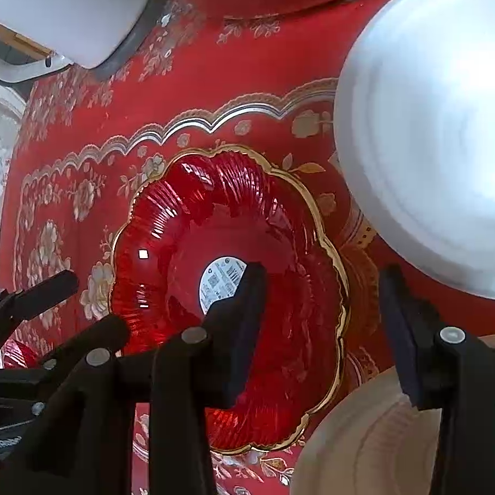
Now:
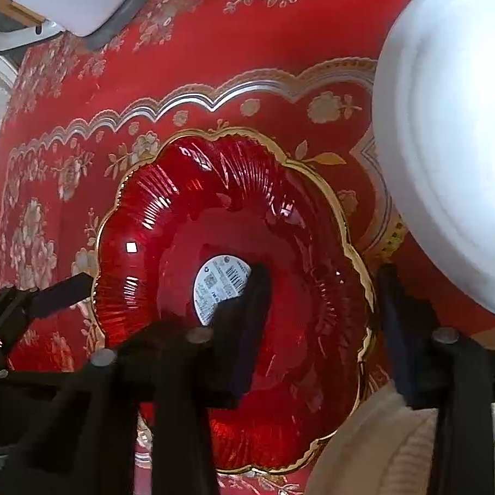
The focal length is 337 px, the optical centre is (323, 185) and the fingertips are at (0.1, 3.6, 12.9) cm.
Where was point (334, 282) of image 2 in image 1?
[315, 273]
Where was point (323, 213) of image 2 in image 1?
[304, 214]
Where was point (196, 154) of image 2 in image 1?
[197, 169]
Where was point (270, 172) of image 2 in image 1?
[260, 182]
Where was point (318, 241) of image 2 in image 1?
[301, 239]
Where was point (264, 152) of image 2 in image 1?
[254, 165]
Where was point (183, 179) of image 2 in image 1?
[187, 192]
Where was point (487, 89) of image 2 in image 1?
[443, 96]
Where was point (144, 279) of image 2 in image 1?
[155, 283]
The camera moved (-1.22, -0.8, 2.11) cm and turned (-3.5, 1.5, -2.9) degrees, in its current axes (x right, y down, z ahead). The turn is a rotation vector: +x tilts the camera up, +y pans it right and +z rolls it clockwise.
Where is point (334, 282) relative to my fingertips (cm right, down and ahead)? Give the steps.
Same point in image 1: (315, 273)
Lens distortion: small
Without the rotation = (315, 273) rotated by (3.5, -1.5, 2.9) degrees = (302, 251)
Parallax in x = 302 − 334 = -32 px
Pixels from centre = 302 − 323 = -21 px
Depth = (focal length × move right − pixels from centre × move ahead) ÷ parallax = (337 × (-1.22) − (-21) × 2.11) ÷ (-32) = (-411.14 − (-44.31)) ÷ (-32) = -366.83 ÷ (-32) = 11.5 cm
Right of the camera = (x − centre x) × depth ÷ focal length = (334 − 323) × 11.5 ÷ 337 = 0.4 cm
Down from the camera = (y − centre y) × depth ÷ focal length = (282 − 185) × 11.5 ÷ 337 = 3.3 cm
Offset = (right, down, depth) − fingertips = (0.4, 3.3, 11.5) − (0.1, 3.6, 12.9) = (0.3, -0.3, -1.4) cm
Between the fingers? yes
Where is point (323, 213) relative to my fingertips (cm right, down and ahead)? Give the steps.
Same point in image 1: (304, 214)
Lens distortion: small
Without the rotation = (304, 214) rotated by (3.5, -1.5, 2.9) degrees = (294, 192)
Parallax in x = 294 − 323 = -29 px
Pixels from centre = 294 − 323 = -29 px
Depth = (focal length × move right − pixels from centre × move ahead) ÷ parallax = (337 × (-1.22) − (-29) × 2.11) ÷ (-29) = (-411.14 − (-61.19)) ÷ (-29) = -349.95 ÷ (-29) = 12.1 cm
Right of the camera = (x − centre x) × depth ÷ focal length = (323 − 323) × 12.1 ÷ 337 = 0.0 cm
Down from the camera = (y − centre y) × depth ÷ focal length = (213 − 185) × 12.1 ÷ 337 = 1.0 cm
Offset = (right, down, depth) − fingertips = (0.0, 1.0, 12.1) − (0.1, 3.6, 12.9) = (-0.1, -2.6, -0.8) cm
Between the fingers? no
